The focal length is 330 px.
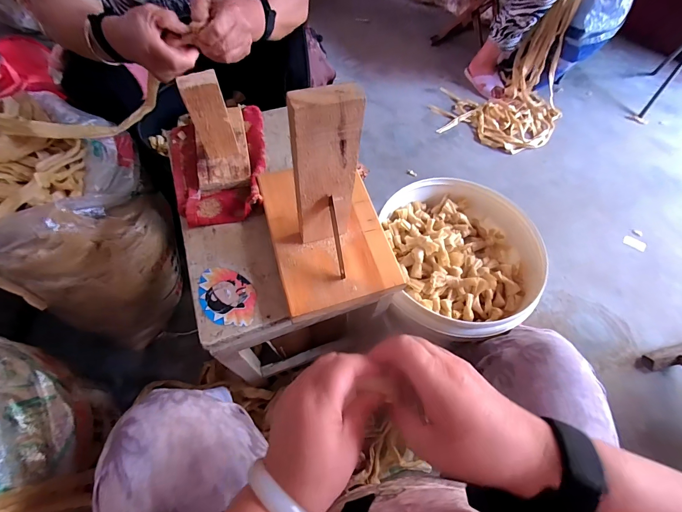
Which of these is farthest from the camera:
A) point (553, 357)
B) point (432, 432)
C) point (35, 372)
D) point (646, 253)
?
point (646, 253)

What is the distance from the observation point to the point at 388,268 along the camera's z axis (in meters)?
0.390

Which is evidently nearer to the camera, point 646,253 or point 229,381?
point 229,381

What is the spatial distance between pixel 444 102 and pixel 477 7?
419 millimetres

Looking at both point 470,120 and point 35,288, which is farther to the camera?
point 470,120

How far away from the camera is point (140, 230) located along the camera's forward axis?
59.1 centimetres

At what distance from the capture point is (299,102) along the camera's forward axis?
235mm

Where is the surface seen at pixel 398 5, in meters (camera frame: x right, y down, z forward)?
(0.252, -1.093, 1.426)

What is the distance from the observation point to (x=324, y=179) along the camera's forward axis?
1.017 feet

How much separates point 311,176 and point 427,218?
36.4 centimetres

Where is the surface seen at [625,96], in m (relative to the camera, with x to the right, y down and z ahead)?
(1.112, -0.625, 1.276)

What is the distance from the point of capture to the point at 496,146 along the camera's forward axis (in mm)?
1126

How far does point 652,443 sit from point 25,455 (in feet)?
3.649

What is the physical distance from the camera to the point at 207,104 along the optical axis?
384 millimetres

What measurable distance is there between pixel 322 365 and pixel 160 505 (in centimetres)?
18.2

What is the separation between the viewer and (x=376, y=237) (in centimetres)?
41.2

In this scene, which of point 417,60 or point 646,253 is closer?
point 646,253

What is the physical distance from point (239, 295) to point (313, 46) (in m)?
0.537

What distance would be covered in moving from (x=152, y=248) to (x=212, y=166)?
27.2 centimetres

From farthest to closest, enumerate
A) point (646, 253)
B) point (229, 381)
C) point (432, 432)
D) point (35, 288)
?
point (646, 253)
point (229, 381)
point (35, 288)
point (432, 432)

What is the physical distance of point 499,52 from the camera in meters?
1.202

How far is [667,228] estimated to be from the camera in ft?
3.195

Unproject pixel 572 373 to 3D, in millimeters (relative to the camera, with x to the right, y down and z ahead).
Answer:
(248, 125, 349)
